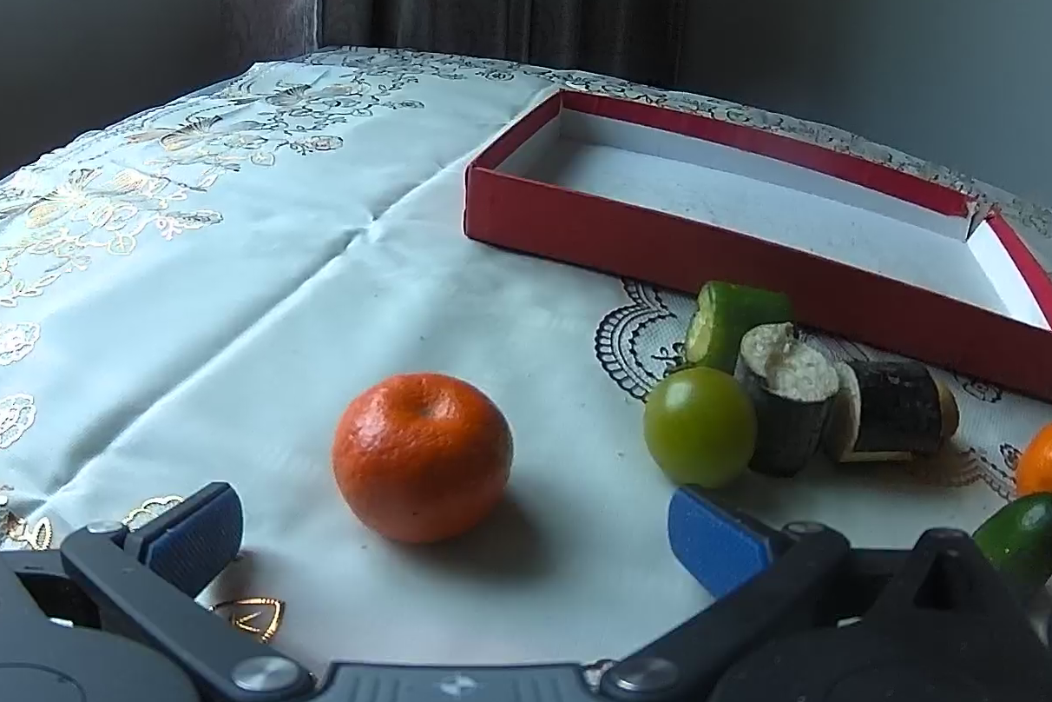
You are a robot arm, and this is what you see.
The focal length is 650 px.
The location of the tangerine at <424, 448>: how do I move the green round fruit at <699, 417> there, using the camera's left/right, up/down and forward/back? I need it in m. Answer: 0.073 m to the left, 0.004 m down and 0.018 m back
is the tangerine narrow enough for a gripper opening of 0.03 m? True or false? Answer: false
